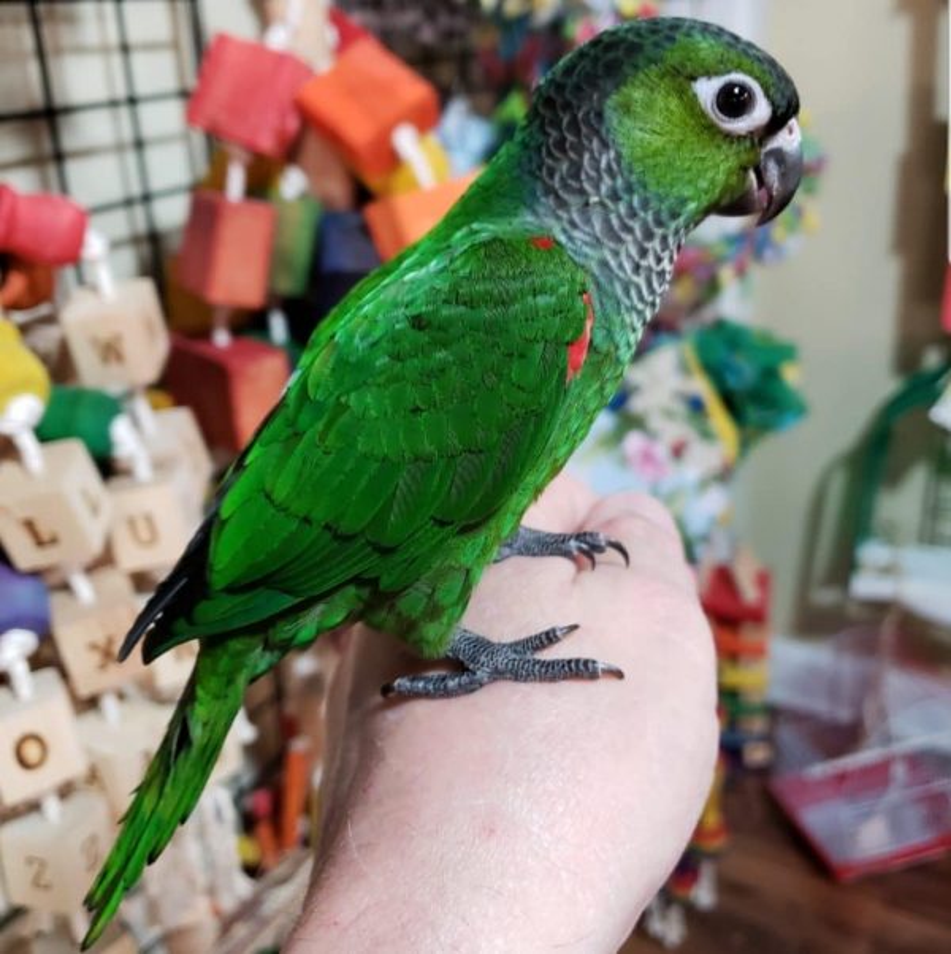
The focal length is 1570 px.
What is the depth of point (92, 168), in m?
0.425
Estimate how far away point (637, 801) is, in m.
0.272
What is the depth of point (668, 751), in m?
0.282
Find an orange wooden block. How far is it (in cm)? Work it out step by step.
Location: (368, 105)
Opposite edges: (298, 105), (438, 105)
Span in the image = 438 − 298 = 140 px
True span ≈ 3.6 cm
Depth = focal length × true span / span in the image = 1570 × 3.6 / 140 = 40.4 cm
